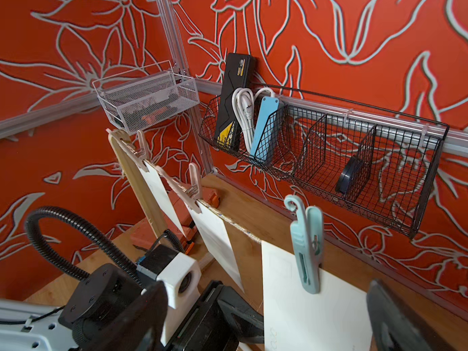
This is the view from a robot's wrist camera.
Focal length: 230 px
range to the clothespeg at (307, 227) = 16.0 cm
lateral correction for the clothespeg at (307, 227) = Right
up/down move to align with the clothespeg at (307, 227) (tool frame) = Down: 2.2 cm
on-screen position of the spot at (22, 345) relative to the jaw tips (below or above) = Below
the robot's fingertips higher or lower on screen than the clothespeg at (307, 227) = Lower
